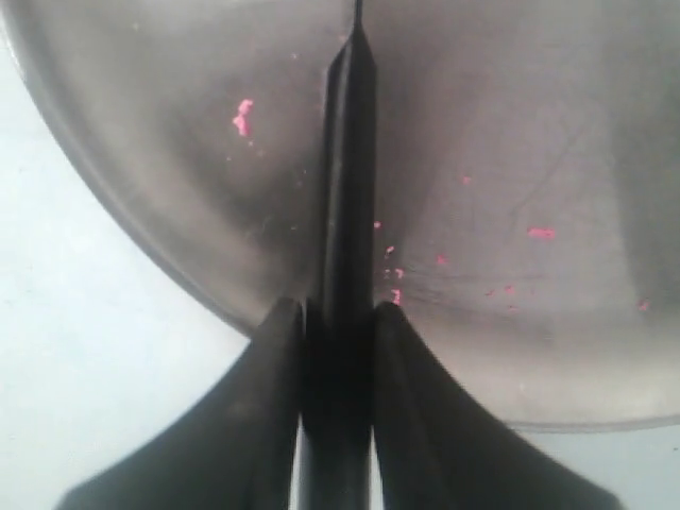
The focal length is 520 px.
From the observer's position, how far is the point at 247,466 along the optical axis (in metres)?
0.065

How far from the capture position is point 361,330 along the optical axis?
0.360ft

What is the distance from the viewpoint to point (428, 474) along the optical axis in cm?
6.4

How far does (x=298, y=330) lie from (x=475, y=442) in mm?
45

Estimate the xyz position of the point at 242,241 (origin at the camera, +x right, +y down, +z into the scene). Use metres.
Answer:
(-0.024, 0.003, 0.133)

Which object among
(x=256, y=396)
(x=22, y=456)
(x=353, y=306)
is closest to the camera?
(x=256, y=396)

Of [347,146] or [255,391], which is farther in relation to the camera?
[347,146]

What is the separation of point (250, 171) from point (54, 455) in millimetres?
111

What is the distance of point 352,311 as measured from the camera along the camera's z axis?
0.112 m

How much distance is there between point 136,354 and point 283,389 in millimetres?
84

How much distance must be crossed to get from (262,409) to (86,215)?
0.089 meters

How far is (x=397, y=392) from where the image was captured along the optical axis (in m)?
0.085

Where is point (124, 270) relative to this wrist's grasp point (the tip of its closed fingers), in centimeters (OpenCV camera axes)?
(-5.8, -2.1, 2.5)

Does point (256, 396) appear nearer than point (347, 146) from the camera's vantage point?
Yes

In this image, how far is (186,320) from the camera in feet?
0.486

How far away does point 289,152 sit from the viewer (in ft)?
0.418

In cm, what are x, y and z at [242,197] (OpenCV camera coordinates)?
(-2.4, -0.8, 13.1)

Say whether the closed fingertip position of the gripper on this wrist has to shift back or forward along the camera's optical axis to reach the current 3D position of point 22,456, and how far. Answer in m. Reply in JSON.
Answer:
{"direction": "forward", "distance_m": 0.043}

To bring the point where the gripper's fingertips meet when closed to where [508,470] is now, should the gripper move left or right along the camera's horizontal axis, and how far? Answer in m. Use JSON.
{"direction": "right", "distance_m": 0.021}

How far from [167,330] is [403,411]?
0.090 m

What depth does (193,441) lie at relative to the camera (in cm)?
7.1

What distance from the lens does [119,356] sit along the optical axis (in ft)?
0.499

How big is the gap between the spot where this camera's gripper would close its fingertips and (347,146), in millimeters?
51

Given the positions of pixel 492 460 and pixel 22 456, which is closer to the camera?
pixel 492 460

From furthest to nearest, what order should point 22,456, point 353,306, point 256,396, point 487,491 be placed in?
point 22,456 → point 353,306 → point 256,396 → point 487,491

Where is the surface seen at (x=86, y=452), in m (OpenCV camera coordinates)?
(-0.076, 0.067, 0.161)

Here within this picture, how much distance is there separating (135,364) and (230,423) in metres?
0.090
